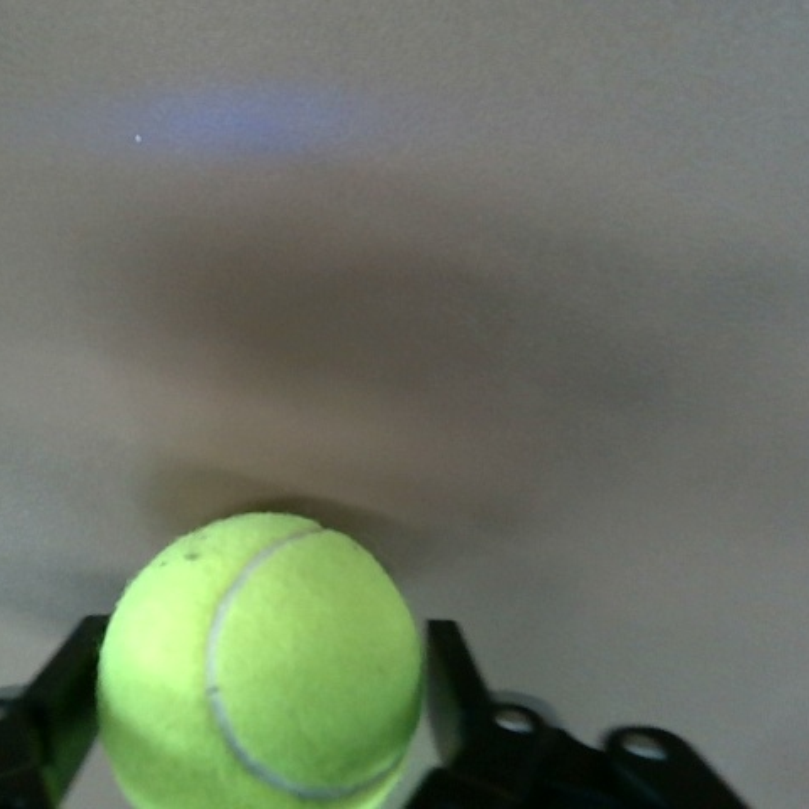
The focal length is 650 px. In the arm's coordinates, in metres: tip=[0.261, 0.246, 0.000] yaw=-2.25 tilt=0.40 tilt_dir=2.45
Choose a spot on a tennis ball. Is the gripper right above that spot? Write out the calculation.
Tennis ball: pixel (260, 659)
Where the gripper would land: (276, 616)
Gap right in the picture ~ 0.001 m
Gap up in the picture ~ 0.040 m (measured in the arm's xy plane; from this camera angle, the point appears below the landing spot)
Picture right, in the arm's axes = (cos(yaw), sin(yaw)) = (cos(-2.25), sin(-2.25)) = (-0.628, -0.778)
Picture up, in the arm's axes = (-sin(yaw), cos(yaw)) = (0.778, -0.628)
Move = gap right * picture right + gap up * picture up = 0.001 * (-0.628, -0.778) + 0.040 * (0.778, -0.628) = (0.030, -0.026) m
Goal = tip + move = (0.261, 0.246) + (0.030, -0.026) = (0.291, 0.220) m
Distance to move = sqrt(0.030**2 + (-0.026)**2) = 0.040 m
Lined up (within 0.02 m)? 0.040 >= 0.02, so no
